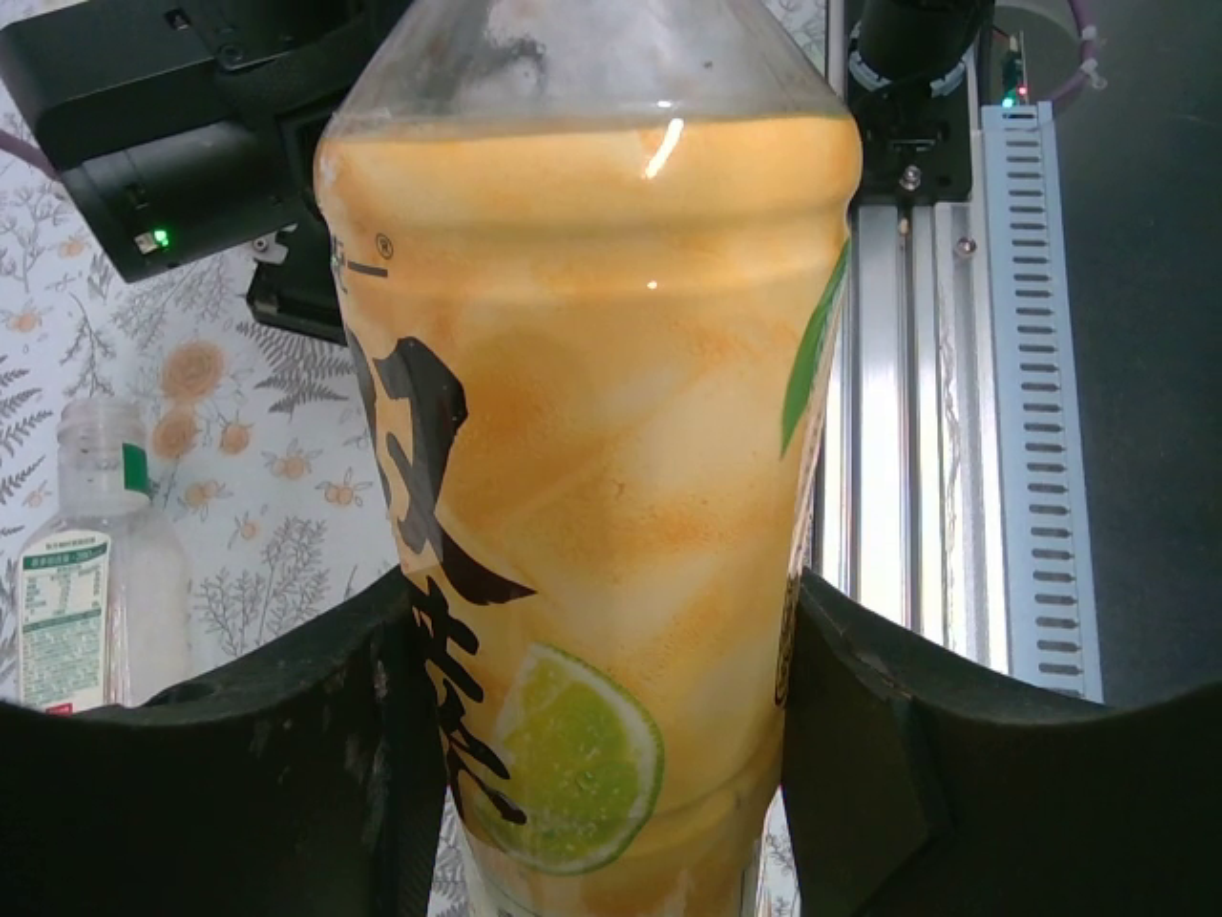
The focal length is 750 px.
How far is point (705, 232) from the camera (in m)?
0.064
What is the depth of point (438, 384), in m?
0.073
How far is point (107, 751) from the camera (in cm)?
4.5
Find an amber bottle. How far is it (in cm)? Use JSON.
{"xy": [594, 440], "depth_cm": 7.1}
